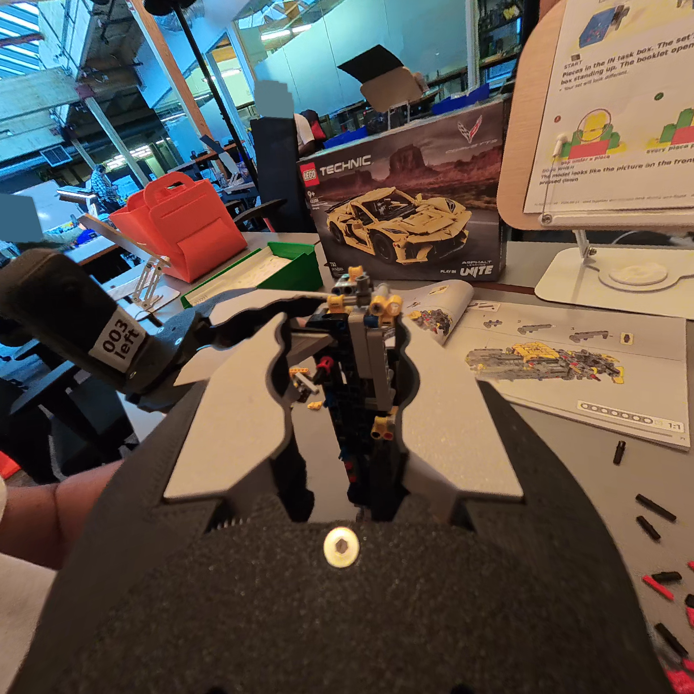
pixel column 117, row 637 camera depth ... 1.6 inches
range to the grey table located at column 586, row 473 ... 10.8 inches
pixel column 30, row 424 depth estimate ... 35.2 inches
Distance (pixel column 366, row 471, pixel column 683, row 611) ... 9.5 inches
